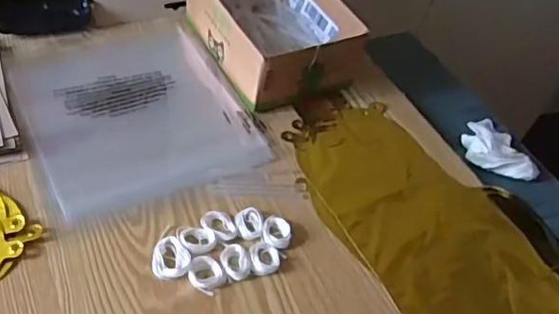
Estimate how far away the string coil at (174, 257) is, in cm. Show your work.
Edges: (171, 235), (171, 279)
Actual span ≈ 3.6 cm
Span in the image = 279 − 235 = 44 px
Focal length ≈ 560 px
Distance = focal length × actual span ÷ span in the image = 560 × 3.6 ÷ 44 = 45.8 cm
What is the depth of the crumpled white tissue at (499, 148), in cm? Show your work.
Edges: (467, 123), (537, 178)
Actual span ≈ 9.0 cm
Span in the image = √((537 − 467)² + (178 − 123)²) = 89 px
Distance = focal length × actual span ÷ span in the image = 560 × 9.0 ÷ 89 = 56.6 cm
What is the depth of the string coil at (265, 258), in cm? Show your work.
Edges: (262, 241), (262, 276)
Actual span ≈ 2.9 cm
Span in the image = 276 − 241 = 35 px
Distance = focal length × actual span ÷ span in the image = 560 × 2.9 ÷ 35 = 46.4 cm
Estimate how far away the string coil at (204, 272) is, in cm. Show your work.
Edges: (193, 258), (218, 288)
Actual span ≈ 3.1 cm
Span in the image = √((218 − 193)² + (288 − 258)²) = 39 px
Distance = focal length × actual span ÷ span in the image = 560 × 3.1 ÷ 39 = 44.5 cm
